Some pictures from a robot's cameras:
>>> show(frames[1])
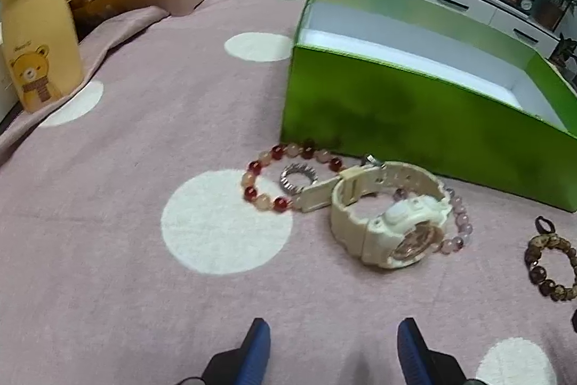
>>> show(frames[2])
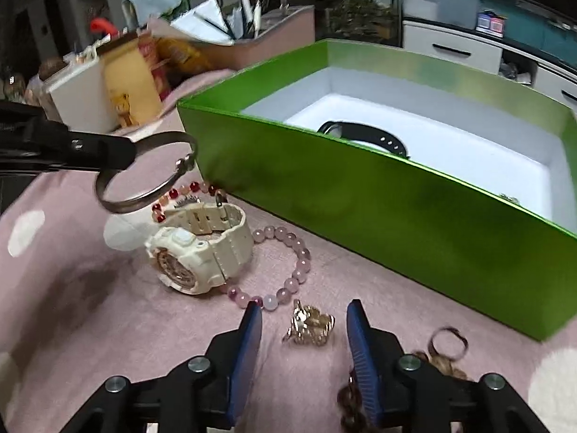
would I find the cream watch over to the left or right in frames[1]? right
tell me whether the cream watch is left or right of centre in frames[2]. left
